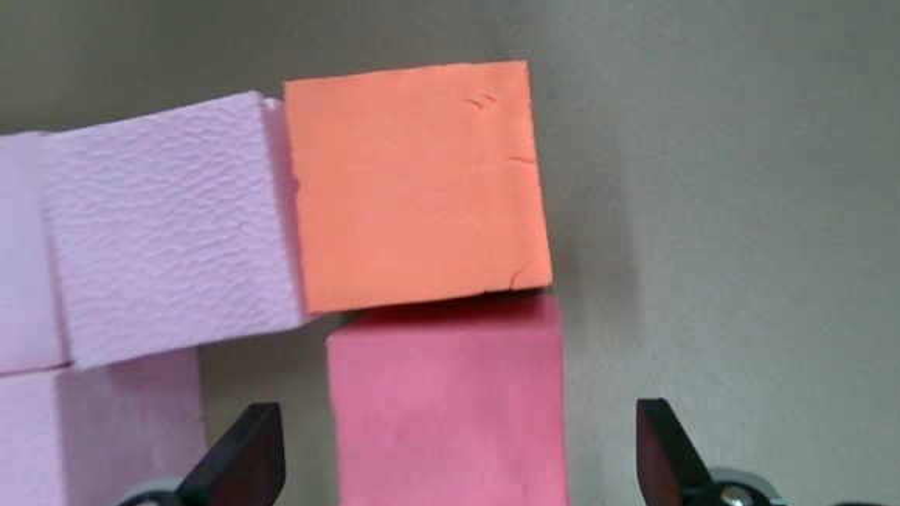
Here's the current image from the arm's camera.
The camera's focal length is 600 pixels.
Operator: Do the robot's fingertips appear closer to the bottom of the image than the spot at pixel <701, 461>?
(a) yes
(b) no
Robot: b
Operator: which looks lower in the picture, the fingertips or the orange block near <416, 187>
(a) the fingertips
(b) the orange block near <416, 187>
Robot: a
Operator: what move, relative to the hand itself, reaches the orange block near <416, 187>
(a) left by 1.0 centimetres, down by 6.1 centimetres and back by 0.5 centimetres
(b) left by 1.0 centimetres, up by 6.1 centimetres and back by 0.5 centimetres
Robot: b
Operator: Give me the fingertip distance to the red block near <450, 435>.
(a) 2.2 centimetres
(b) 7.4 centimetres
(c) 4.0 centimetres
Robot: a
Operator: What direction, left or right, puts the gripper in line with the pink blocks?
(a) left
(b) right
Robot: a
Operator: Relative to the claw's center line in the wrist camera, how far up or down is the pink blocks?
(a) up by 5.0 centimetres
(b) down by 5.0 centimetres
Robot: a
